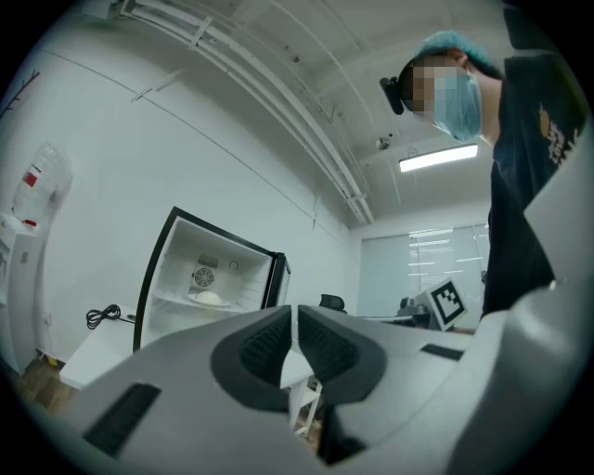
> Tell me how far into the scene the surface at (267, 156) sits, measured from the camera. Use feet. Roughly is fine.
around 5 ft
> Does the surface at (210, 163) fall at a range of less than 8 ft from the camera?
yep
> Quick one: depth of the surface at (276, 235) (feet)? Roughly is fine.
around 5 ft
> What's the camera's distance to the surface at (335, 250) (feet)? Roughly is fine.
around 8 ft
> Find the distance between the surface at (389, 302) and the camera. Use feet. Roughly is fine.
around 7 ft
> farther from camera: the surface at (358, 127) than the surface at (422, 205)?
nope
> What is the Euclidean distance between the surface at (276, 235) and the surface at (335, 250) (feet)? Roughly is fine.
around 5 ft
